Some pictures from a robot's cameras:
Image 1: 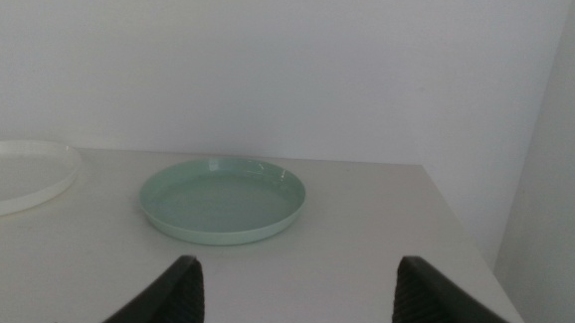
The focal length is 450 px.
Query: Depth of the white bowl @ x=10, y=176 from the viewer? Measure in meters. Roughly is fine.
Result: 0.56m
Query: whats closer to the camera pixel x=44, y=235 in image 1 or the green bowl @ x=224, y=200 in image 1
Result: pixel x=44, y=235 in image 1
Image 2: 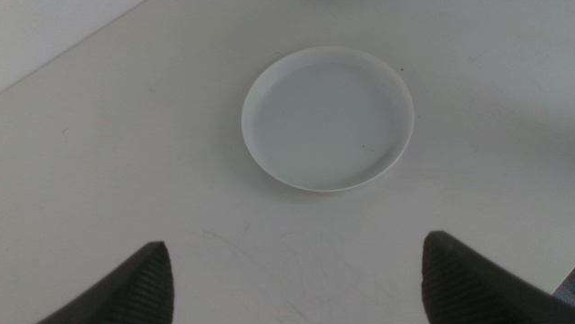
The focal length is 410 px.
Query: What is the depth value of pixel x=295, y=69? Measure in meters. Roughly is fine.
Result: 0.52m
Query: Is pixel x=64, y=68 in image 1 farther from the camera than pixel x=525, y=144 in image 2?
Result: yep
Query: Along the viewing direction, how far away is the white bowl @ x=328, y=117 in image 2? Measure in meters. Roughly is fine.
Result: 0.48m
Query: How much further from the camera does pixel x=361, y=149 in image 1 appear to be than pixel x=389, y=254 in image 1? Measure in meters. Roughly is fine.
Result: 0.21m
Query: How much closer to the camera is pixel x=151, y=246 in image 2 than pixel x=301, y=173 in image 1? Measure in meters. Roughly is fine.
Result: 0.50m
